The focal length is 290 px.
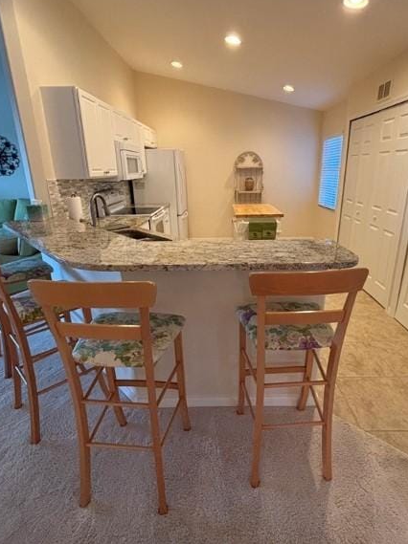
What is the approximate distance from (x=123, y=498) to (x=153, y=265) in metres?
1.13

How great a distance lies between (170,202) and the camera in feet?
15.8

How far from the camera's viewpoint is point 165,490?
1.41 m

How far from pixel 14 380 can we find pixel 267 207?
408 cm

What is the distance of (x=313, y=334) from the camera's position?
1.33 meters

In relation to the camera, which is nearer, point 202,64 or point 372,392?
point 372,392

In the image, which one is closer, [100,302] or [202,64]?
[100,302]

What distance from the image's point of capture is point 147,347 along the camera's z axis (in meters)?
1.13

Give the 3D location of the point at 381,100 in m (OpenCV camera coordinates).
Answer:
(1.91, -1.84, 2.95)

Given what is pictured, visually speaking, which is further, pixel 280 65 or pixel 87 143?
pixel 280 65

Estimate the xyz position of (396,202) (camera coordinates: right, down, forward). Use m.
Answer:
(1.92, -0.70, 2.76)

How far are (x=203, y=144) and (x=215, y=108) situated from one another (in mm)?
648

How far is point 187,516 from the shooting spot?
1.36 meters

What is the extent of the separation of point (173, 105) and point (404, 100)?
12.4 feet

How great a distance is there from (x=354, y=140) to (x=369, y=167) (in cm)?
61

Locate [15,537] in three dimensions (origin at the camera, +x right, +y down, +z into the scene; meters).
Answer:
(-0.80, 1.13, 1.33)

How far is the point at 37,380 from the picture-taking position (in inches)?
87.9

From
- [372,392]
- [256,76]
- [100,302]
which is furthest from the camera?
[256,76]

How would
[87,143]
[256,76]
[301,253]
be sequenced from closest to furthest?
[301,253], [87,143], [256,76]

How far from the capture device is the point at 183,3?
8.05 ft

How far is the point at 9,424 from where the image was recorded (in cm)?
188

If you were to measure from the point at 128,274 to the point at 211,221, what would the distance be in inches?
170

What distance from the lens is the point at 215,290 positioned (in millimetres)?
1653
